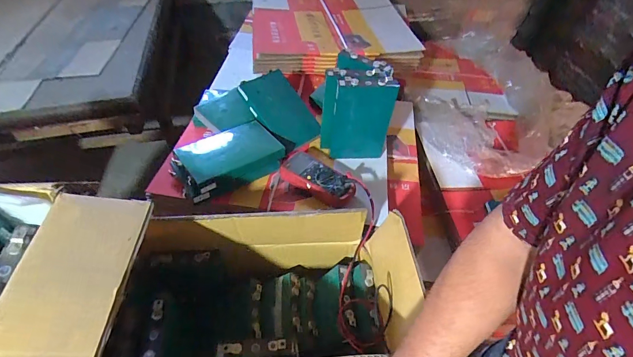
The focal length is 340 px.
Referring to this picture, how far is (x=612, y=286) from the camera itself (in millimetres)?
210

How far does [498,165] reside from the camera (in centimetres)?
102.7

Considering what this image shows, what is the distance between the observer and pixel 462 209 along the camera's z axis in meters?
0.960

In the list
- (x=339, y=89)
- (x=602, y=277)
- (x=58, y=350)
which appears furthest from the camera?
(x=339, y=89)

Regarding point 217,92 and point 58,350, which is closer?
point 58,350

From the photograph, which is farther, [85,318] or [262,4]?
[262,4]

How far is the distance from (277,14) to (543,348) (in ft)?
4.059

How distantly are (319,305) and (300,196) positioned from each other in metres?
0.239

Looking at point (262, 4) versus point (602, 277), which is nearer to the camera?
point (602, 277)

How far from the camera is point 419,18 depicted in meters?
1.849

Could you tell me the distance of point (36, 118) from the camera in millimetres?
1137

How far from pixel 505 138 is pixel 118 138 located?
5.648ft

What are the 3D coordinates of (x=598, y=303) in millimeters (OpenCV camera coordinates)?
(183, 81, 220)

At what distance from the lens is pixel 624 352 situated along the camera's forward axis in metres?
0.200

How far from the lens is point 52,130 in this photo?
120.2cm

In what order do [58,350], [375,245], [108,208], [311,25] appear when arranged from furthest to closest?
1. [311,25]
2. [375,245]
3. [108,208]
4. [58,350]

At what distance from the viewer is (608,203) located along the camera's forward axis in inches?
9.24

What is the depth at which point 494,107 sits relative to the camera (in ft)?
4.321

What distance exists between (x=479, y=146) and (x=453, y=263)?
73.7cm

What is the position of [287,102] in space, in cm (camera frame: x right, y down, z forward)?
(-7.7, -19.9, 89.2)

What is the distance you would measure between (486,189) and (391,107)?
0.438 meters

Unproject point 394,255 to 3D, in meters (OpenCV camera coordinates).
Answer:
(0.134, 0.132, 0.586)

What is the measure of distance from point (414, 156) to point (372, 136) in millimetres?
197
